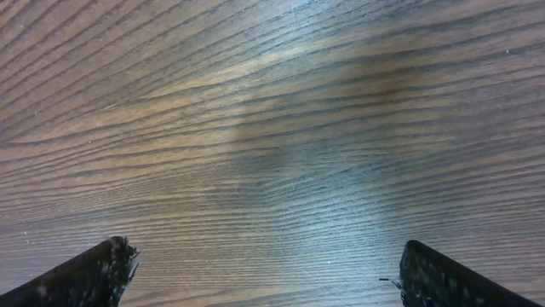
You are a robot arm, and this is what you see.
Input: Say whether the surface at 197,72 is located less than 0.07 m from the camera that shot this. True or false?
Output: false
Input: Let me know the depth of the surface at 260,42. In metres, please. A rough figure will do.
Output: It's roughly 0.15 m from the lens.
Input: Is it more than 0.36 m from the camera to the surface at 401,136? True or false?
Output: false
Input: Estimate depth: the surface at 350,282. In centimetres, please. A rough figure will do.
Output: Roughly 19 cm.
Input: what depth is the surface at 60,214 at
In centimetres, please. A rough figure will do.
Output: Roughly 24 cm.
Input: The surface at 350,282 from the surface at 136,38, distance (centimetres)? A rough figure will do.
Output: Just about 21 cm.
